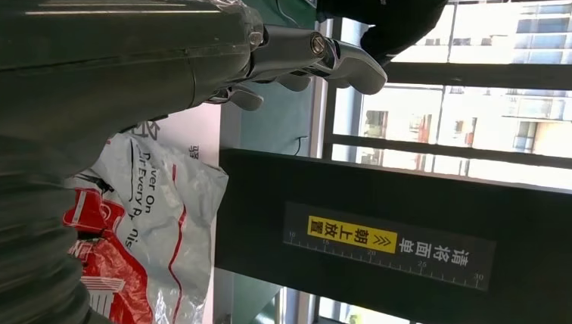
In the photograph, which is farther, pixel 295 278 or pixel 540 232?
pixel 295 278

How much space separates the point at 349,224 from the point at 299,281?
9.3 cm

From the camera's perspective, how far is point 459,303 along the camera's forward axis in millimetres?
299

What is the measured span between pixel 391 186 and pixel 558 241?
146 millimetres

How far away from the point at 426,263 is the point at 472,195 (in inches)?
3.12

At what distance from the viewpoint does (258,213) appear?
1.270ft

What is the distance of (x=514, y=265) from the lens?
277 millimetres

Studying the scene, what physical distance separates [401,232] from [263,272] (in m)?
0.171

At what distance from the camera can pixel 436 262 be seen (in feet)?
1.002

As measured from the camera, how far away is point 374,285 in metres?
0.334

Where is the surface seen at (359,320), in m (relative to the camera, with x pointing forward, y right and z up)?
(2.962, 0.690, -1.480)

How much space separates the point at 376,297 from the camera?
1.096 ft

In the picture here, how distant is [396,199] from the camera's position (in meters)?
0.320

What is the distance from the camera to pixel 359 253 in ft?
1.111

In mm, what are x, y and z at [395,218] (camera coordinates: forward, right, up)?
(320, 110, -57)

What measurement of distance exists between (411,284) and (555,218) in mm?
139

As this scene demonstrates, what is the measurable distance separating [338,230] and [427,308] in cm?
11.6

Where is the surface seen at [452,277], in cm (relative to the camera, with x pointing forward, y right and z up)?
(30.0, 16.0, -11.0)

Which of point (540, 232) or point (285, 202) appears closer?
point (540, 232)

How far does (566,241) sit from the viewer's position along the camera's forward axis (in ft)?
0.854
